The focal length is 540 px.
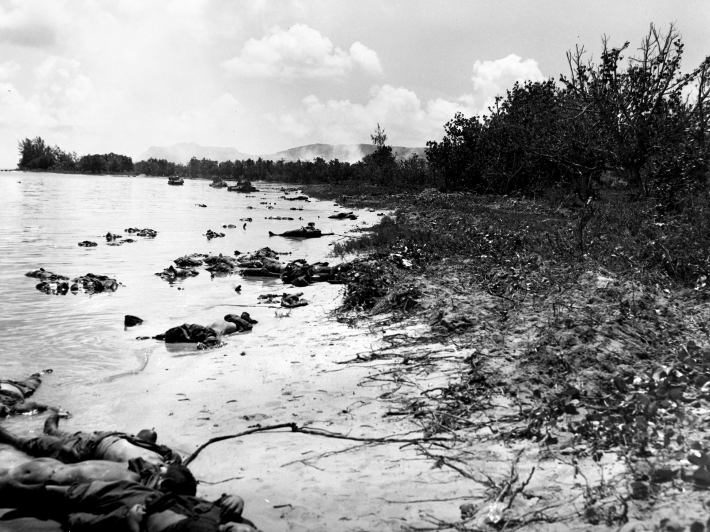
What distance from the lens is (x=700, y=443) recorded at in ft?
9.84

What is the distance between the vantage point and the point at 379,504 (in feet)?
10.5

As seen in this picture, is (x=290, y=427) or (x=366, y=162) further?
(x=366, y=162)

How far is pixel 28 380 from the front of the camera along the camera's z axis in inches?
218

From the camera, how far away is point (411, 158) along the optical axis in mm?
65762

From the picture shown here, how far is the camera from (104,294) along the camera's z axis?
1033 cm

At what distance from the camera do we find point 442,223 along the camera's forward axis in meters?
15.3

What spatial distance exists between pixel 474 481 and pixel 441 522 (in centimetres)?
44

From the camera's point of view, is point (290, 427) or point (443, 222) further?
point (443, 222)

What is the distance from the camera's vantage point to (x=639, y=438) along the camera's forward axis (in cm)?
320

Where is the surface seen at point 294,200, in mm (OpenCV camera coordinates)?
(-5387, -5887, 48391)

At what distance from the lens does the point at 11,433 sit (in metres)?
4.38

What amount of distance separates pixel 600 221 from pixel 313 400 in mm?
7793

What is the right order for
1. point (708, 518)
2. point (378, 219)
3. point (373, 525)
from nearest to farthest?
1. point (708, 518)
2. point (373, 525)
3. point (378, 219)

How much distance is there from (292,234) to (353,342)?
14.6m

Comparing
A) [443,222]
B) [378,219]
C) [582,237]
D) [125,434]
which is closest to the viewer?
[125,434]

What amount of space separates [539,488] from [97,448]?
9.66 ft

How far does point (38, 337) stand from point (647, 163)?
15.3 metres

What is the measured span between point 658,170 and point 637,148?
2.11m

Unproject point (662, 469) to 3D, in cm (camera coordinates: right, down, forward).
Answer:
(157, 104, 282)

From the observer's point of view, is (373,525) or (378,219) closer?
(373,525)

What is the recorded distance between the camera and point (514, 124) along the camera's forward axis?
29089 millimetres

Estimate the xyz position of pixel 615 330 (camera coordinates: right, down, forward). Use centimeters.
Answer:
(229, 57, 487)
